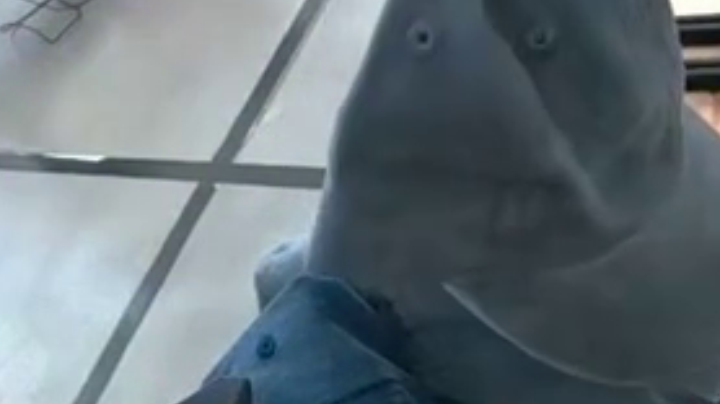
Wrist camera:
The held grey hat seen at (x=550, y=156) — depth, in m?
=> 0.248 metres
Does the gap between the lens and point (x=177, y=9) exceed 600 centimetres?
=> No
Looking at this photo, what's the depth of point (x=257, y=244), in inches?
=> 83.5 inches
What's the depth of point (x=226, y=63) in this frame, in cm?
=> 272.8 centimetres
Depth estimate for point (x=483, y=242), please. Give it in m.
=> 0.270 metres
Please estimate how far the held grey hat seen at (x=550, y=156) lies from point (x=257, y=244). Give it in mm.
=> 1902 millimetres
